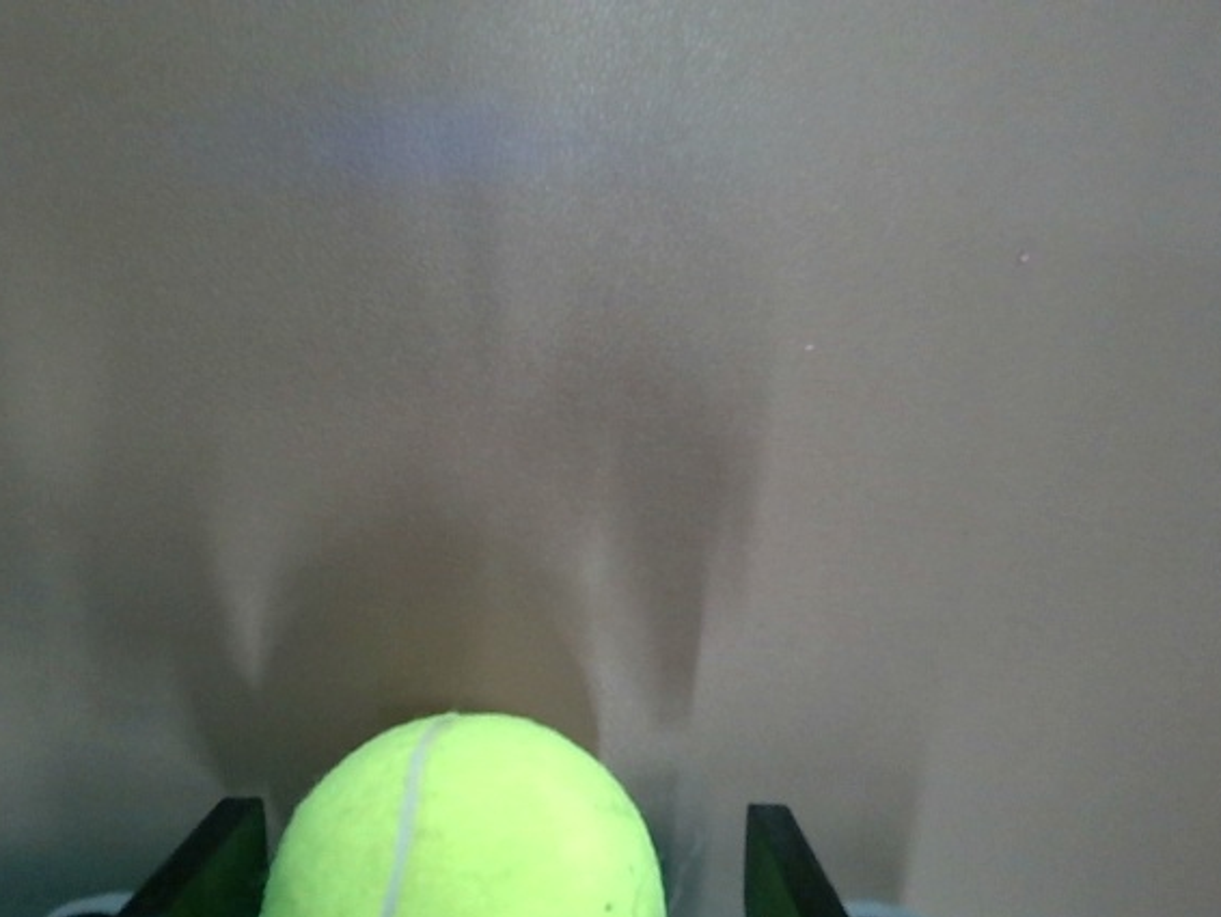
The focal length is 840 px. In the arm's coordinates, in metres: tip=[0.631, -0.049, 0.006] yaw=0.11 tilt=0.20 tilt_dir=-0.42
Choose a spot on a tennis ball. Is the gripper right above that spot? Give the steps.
Tennis ball: at (462, 881)
Spot straight below the gripper: (513, 825)
Error right in the picture ≈ -0.012 m
Error up in the picture ≈ 0.010 m (measured parallel to the ground, though from here the point appears below the landing spot)
Picture right, in the arm's axes = (cos(yaw), sin(yaw)) = (cos(0.11), sin(0.11)) = (0.994, 0.110)
Picture up, in the arm's axes = (-sin(yaw), cos(yaw)) = (-0.110, 0.994)
Move = error right · picture right + error up · picture up = -0.012 · (0.994, 0.110) + 0.010 · (-0.110, 0.994) = (-0.013, 0.009) m
New position = tip + move = (0.631, -0.049) + (-0.013, 0.009) = (0.618, -0.040) m
Distance to move = √((-0.013)² + 0.009²) = 0.016 m
Lined up (within 0.02 m)? 0.016 < 0.02, so yes
